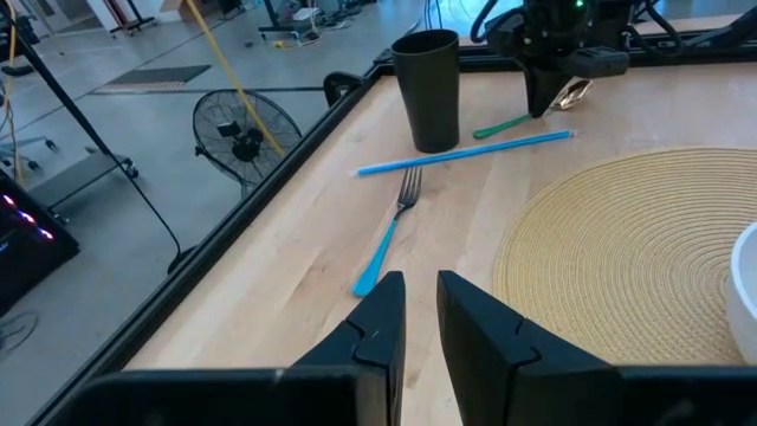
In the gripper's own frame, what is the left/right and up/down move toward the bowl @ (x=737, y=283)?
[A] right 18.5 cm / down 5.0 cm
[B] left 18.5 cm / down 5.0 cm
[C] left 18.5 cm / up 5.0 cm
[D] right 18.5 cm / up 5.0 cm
A
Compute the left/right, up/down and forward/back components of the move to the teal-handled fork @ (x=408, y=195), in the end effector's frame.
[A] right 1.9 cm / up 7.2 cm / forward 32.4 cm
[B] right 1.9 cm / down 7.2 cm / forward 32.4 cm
B
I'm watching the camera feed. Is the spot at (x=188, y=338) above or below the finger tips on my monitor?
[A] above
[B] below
B
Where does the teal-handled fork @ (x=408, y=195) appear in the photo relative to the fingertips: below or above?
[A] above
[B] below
A
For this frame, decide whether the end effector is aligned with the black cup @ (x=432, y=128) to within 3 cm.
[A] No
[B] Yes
A
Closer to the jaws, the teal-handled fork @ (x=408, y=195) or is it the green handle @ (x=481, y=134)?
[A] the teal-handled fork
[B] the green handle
A
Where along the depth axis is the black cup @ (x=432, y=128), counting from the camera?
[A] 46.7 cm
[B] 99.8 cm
A
